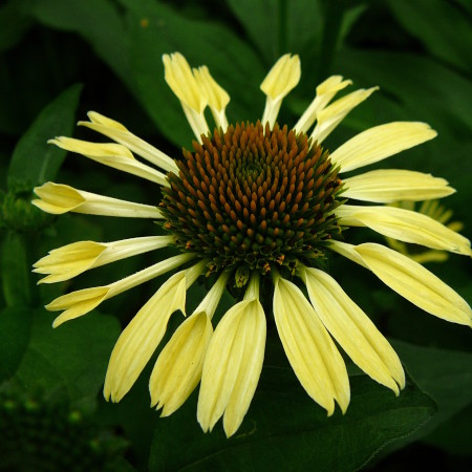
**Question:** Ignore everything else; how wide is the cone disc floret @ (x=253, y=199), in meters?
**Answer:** about 0.037 m

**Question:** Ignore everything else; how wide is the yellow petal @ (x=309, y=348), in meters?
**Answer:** about 0.009 m

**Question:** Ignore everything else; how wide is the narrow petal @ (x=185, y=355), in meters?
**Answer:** about 0.008 m

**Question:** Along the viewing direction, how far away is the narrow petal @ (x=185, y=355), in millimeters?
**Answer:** about 193 mm

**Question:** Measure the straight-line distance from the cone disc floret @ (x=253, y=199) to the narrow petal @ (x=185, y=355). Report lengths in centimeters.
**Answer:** about 4.0 cm

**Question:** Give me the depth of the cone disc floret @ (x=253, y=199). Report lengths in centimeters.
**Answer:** about 21.5 cm

